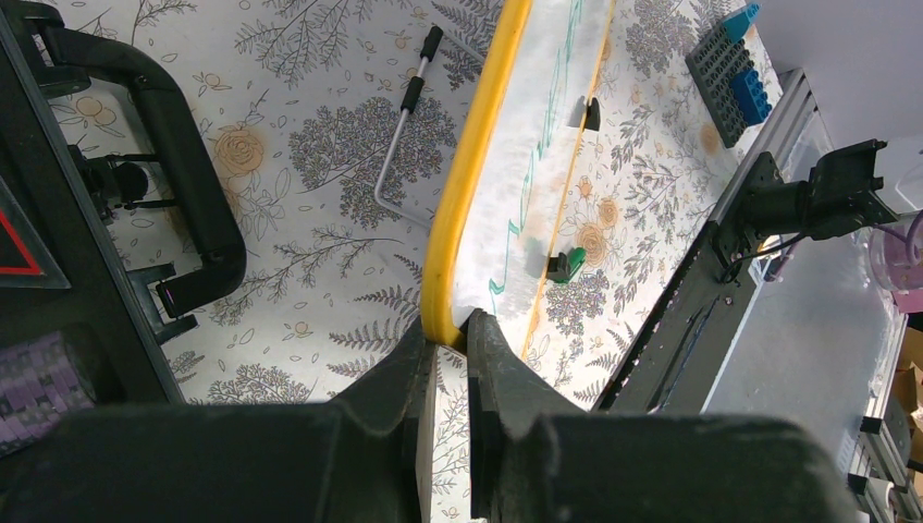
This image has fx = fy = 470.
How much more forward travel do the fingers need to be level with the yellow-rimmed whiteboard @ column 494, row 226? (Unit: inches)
~1.1 inches
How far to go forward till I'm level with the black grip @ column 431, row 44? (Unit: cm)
~27.8 centimeters
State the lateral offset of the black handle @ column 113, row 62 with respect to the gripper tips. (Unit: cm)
left: 16.9 centimeters
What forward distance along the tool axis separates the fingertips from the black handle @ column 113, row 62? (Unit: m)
~0.140 meters
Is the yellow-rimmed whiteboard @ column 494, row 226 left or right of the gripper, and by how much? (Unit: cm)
right: 1.2 centimeters
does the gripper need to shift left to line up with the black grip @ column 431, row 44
yes
